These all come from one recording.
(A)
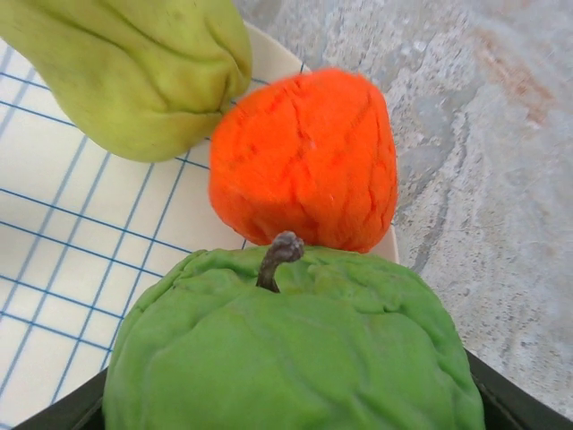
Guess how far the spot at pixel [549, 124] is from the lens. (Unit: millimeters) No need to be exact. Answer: 164 millimeters
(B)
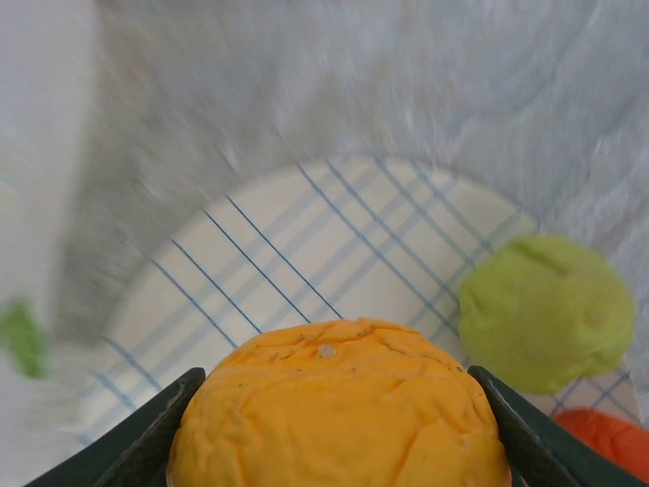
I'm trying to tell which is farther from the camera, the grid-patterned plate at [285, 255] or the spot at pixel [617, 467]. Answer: the grid-patterned plate at [285, 255]
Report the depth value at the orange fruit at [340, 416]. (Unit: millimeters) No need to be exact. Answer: 68 millimeters
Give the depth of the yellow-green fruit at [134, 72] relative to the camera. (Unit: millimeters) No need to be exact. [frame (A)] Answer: 97 millimeters
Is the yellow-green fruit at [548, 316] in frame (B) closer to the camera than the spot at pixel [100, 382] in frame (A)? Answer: no
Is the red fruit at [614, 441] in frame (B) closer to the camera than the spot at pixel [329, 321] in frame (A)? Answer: no
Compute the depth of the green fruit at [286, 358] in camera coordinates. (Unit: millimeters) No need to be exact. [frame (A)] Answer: 55 millimeters
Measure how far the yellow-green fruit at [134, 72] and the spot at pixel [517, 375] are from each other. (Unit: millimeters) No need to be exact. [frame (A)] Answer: 178 millimeters
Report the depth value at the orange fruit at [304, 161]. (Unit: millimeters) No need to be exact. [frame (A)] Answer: 91 millimeters
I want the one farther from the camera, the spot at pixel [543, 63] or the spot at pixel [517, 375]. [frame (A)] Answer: the spot at pixel [543, 63]
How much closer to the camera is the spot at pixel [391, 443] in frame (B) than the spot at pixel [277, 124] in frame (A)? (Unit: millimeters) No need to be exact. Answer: 31 millimeters
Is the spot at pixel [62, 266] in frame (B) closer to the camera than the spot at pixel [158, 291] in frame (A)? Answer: no
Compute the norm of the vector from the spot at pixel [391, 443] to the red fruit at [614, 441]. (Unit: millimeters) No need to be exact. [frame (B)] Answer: 134 millimeters
